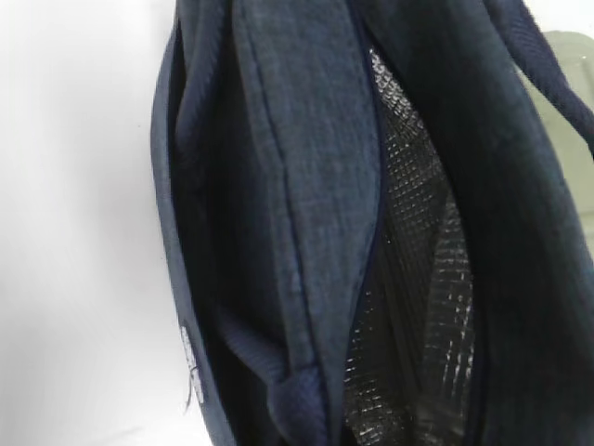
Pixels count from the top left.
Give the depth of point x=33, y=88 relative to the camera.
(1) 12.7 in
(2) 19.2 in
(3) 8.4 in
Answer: (1) 12.7 in
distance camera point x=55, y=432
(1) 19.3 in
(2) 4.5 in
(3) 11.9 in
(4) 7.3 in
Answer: (3) 11.9 in
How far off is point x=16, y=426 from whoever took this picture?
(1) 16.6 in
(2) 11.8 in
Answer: (2) 11.8 in
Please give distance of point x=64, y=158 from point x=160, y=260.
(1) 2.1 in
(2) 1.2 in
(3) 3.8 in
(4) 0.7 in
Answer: (3) 3.8 in
